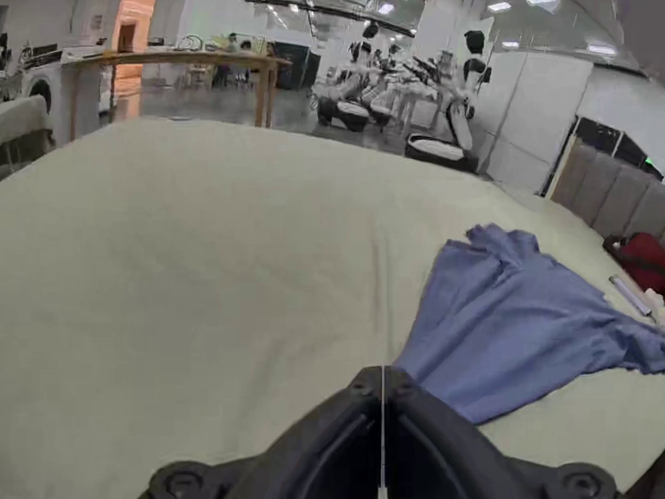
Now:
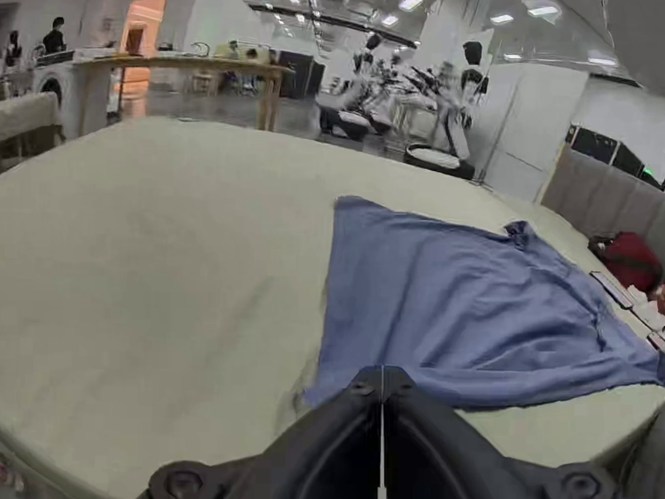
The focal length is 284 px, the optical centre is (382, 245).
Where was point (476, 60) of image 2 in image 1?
[478, 49]
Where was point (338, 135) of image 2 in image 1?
[336, 127]
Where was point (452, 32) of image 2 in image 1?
[450, 20]
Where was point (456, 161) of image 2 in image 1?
[459, 152]
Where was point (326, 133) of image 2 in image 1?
[325, 125]
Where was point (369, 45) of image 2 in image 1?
[366, 35]
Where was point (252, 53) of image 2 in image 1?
[247, 44]
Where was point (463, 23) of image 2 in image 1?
[461, 11]
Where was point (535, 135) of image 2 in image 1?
[538, 125]
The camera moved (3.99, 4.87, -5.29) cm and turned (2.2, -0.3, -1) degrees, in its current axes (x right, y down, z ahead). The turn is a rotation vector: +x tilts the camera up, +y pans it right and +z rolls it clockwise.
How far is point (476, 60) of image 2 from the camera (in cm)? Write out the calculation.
In image 1: (478, 49)
Lens distortion: too large to triangulate
Depth by eye ≈ 227.0 cm
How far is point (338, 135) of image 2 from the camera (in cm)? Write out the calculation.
In image 1: (336, 127)
Lens distortion: too large to triangulate
Depth by eye ≈ 367.1 cm
